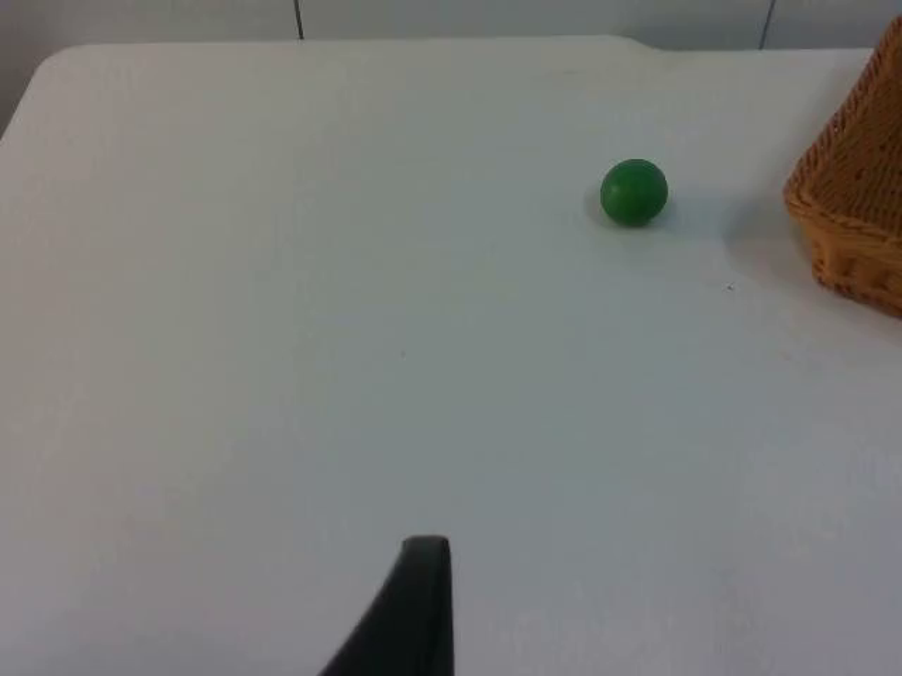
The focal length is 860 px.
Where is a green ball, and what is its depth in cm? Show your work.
Location: (633, 192)
Endpoints: (599, 193), (667, 193)
Span in the image = 667 − 599 = 68 px
Real span ≈ 4.4 cm
Distance from the camera = focal length × real span / span in the image = 860 × 4.4 / 68 = 55.6 cm
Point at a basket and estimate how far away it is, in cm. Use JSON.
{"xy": [851, 197], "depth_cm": 58.1}
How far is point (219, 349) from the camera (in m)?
0.519
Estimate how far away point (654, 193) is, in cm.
57.1
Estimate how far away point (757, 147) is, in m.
0.650
